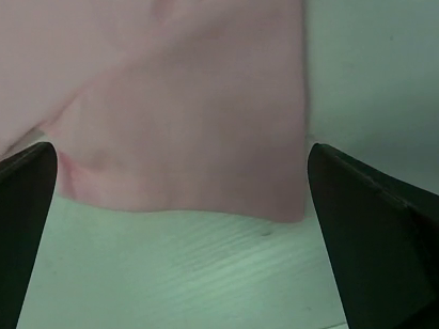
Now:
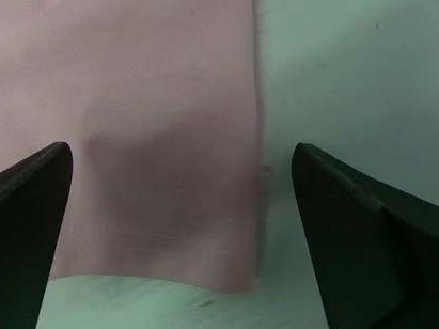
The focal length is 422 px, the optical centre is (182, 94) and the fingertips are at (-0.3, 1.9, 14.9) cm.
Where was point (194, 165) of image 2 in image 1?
[260, 135]
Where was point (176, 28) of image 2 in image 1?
[249, 41]
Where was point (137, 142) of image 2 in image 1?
[219, 119]
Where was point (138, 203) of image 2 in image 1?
[219, 160]
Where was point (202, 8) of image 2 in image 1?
[267, 27]
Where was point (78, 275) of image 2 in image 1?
[177, 209]
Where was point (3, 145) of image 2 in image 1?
[132, 119]
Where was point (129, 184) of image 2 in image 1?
[214, 147]
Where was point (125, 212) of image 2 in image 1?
[209, 168]
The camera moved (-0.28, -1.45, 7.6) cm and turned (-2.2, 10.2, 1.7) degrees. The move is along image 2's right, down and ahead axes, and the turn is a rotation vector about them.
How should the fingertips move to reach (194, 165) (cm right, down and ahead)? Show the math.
Match in image 1: (260, 135)
Lens distortion: small
With the camera's turn undone = (260, 135) rotated by (2.2, -10.2, -1.7) degrees = (185, 117)
Disparity in y = 117 − 165 = -48 px
Pixels from centre = 117 − 94 = 23 px
Depth = (focal length × move down − pixels from centre × move ahead) ÷ disparity = (422 × (-1.45) − 23 × 7.6) ÷ (-48) = (-611.9 − 174.8) ÷ (-48) = -786.7 ÷ (-48) = 16.4 cm
Right of the camera = (x − centre x) × depth ÷ focal length = (194 − 182) × 16.4 ÷ 422 = 0.5 cm
Down from the camera = (y − centre y) × depth ÷ focal length = (165 − 94) × 16.4 ÷ 422 = 2.8 cm
From the fingertips = (right, down, depth) − fingertips = (0.5, 2.8, 16.4) − (-0.3, 1.9, 14.9) = (0.8, 0.9, 1.5) cm
If I closed now, would that point be between the fingertips? maybe
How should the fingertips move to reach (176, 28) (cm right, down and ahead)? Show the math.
Match in image 1: (249, 41)
Lens distortion: small
With the camera's turn undone = (249, 41) rotated by (2.2, -10.2, -1.7) degrees = (172, 24)
Disparity in x = 172 − 176 = -4 px, too small to triangulate
Depth by eye ≈ 15.5 cm
Right of the camera = (x − centre x) × depth ÷ focal length = (176 − 182) × 15.5 ÷ 422 = -0.2 cm
Down from the camera = (y − centre y) × depth ÷ focal length = (28 − 94) × 15.5 ÷ 422 = -2.4 cm
From the fingertips = (right, down, depth) − fingertips = (-0.2, -2.4, 15.5) − (-0.3, 1.9, 14.9) = (0.1, -4.3, 0.6) cm
If I closed now, would that point be between the fingertips? no
